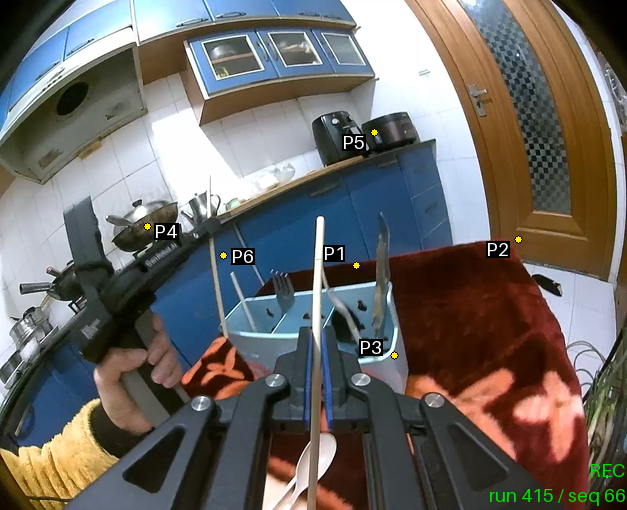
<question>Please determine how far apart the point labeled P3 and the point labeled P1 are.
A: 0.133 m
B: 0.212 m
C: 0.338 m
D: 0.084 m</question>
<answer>C: 0.338 m</answer>
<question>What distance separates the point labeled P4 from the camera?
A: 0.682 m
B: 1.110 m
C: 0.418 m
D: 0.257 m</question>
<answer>A: 0.682 m</answer>
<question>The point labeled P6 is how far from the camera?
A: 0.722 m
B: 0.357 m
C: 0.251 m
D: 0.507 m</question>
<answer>A: 0.722 m</answer>
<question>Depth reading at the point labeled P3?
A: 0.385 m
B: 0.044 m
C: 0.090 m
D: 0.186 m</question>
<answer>D: 0.186 m</answer>
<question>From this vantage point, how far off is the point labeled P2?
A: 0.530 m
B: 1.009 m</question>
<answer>B: 1.009 m</answer>
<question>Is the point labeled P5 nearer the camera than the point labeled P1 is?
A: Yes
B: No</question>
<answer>B: No</answer>
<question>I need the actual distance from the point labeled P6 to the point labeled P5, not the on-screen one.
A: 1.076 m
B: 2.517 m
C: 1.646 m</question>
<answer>A: 1.076 m</answer>
